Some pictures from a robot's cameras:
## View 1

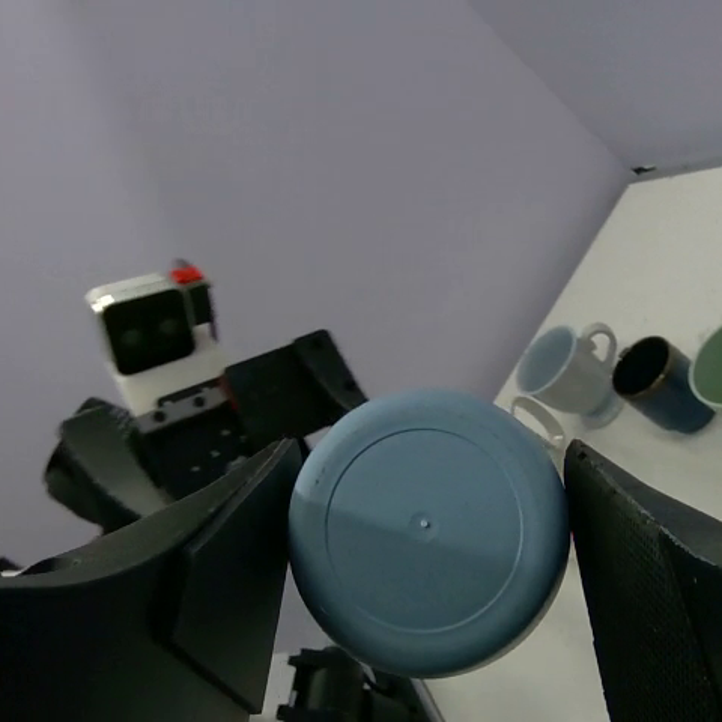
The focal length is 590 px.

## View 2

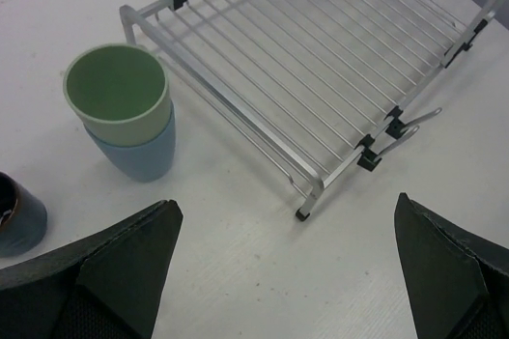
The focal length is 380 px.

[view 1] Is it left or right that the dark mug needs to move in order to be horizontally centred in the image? left
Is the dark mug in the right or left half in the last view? left
